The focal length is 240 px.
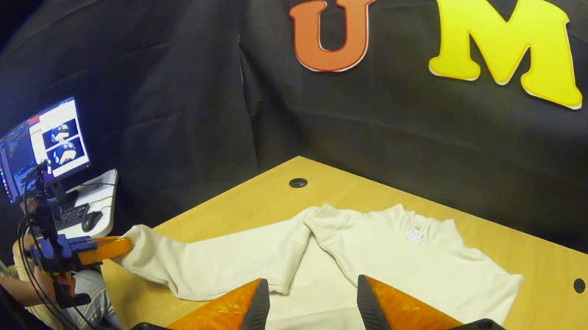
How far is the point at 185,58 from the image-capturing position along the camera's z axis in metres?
0.810

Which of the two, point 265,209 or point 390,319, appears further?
point 265,209

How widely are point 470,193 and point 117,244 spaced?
77.7 centimetres

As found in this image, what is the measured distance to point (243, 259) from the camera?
1.421 ft

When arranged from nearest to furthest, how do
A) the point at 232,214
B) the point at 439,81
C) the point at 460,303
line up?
the point at 460,303
the point at 439,81
the point at 232,214

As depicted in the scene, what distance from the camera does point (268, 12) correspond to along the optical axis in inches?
27.79

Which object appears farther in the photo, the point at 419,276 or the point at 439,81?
the point at 439,81

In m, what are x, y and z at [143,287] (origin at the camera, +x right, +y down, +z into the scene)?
(-0.322, 0.275, 0.353)

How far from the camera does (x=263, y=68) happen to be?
855 mm

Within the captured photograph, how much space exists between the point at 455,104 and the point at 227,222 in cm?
64.1

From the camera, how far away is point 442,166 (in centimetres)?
51.0

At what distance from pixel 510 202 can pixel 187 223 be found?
2.759 ft

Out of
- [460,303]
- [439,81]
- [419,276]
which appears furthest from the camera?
[439,81]

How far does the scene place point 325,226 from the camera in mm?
495

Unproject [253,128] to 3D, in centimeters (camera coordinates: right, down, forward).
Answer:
(-18.4, -18.7, 105.2)

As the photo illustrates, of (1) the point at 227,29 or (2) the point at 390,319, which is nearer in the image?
(2) the point at 390,319

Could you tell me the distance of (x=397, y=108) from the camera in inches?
21.55

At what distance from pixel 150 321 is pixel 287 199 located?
49.4 cm

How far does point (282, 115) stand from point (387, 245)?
2.143 feet

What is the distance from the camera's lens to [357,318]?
277mm

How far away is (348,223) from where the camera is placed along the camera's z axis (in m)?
0.505

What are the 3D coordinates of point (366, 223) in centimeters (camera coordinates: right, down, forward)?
(16.1, 14.9, 49.7)

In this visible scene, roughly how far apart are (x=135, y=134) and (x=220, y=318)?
104.9cm
